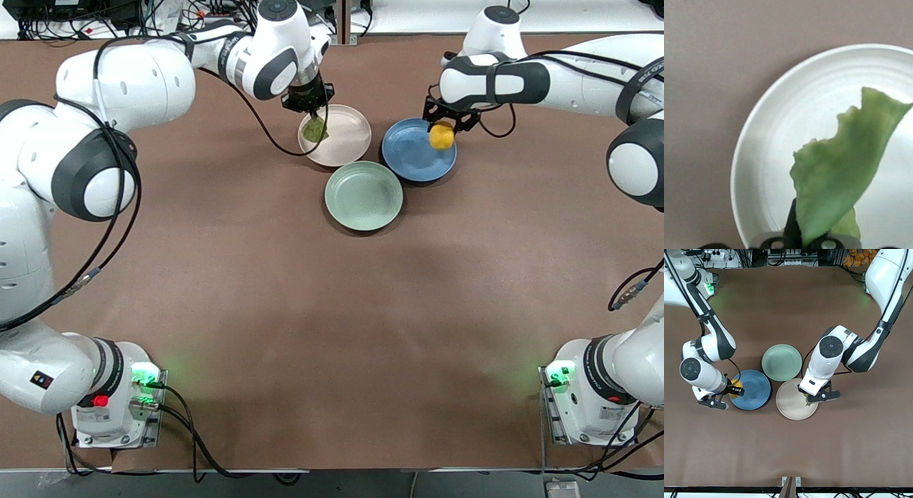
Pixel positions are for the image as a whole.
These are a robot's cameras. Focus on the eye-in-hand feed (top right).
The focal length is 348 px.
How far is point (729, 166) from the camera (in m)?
0.261
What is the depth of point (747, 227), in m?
0.239
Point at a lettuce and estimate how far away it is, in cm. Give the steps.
Location: (843, 161)
Edge pixels: (801, 233), (874, 89)
Apparent size = sqrt((874 - 801)^2 + (233 - 89)^2) = 161 px
Physical size ≈ 5.9 cm
Distance = focal length * physical size / apparent size = 348 * 5.9 / 161 = 12.8 cm
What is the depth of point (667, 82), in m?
0.254
